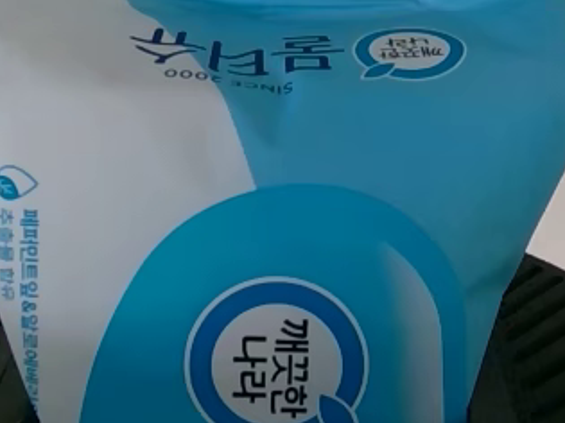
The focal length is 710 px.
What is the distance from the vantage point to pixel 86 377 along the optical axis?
77 mm

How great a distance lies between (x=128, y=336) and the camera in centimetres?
7.5

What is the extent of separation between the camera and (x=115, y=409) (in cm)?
7.7

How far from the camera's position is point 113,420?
7.7cm

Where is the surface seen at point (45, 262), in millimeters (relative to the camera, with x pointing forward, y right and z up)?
(75, -25, -5)

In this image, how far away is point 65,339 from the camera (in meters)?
0.08

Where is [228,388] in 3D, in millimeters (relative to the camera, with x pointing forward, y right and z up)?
(75, -6, -19)

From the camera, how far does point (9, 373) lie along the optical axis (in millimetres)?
83

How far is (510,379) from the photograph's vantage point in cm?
8.1

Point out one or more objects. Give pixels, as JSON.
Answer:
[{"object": "pack", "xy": [280, 230]}]

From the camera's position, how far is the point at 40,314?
76 millimetres
